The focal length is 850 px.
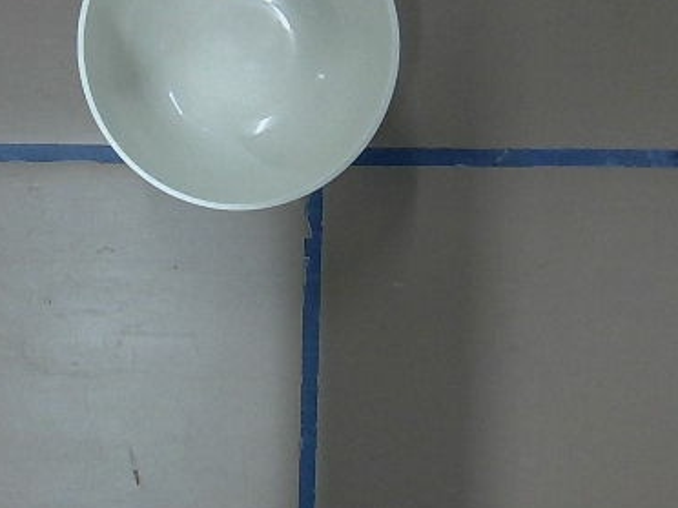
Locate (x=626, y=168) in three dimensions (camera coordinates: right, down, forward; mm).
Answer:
(158, -48, 490)

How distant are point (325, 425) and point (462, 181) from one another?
16.3 cm

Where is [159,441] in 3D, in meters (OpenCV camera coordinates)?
(-0.107, 0.112, 0.497)

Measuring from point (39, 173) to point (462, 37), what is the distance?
0.246m

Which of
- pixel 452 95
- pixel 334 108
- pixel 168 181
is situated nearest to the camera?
pixel 168 181

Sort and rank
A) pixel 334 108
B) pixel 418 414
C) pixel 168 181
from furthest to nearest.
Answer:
pixel 418 414 > pixel 334 108 > pixel 168 181

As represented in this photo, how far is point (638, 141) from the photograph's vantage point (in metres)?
0.487

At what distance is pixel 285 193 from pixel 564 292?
0.596 feet

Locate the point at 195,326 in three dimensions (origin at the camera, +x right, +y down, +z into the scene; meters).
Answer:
(-0.083, 0.042, 0.486)

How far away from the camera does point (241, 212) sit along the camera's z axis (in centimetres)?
47.7

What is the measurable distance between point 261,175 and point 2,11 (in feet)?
0.551

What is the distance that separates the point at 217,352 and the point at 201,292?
0.037 m

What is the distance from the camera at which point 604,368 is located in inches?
20.18

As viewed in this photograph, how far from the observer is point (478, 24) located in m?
0.468

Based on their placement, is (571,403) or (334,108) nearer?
(334,108)

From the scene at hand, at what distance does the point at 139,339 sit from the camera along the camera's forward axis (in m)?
0.484

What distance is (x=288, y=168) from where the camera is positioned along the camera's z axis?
1.445 feet

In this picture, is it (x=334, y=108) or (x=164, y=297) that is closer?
(x=334, y=108)

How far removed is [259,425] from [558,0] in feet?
0.955

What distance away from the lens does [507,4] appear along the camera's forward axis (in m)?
0.467

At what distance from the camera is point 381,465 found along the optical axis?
512 mm

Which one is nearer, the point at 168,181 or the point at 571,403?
the point at 168,181

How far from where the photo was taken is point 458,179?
0.483 meters
